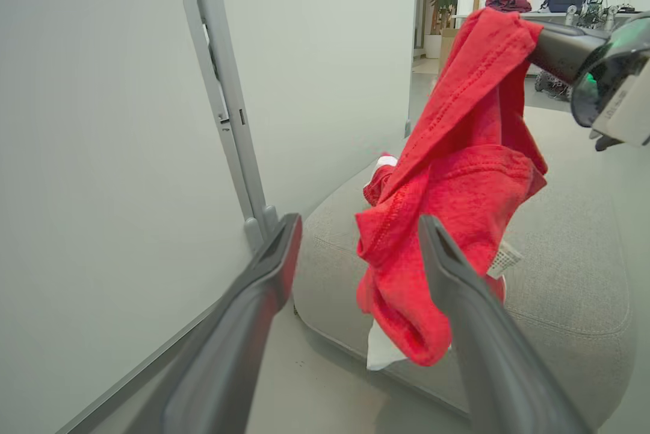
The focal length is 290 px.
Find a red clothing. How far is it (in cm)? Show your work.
Pixel: (464, 175)
Opposite edges: (404, 150), (511, 214)
Size in pixels = √((511 - 404)² + (214 - 150)²) = 125 px
Physical size ≈ 8.9 cm
Depth = focal length × physical size / size in pixels = 290 × 8.9 / 125 = 20.6 cm
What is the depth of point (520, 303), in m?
0.39
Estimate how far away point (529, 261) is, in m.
0.42
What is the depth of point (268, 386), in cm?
63.6
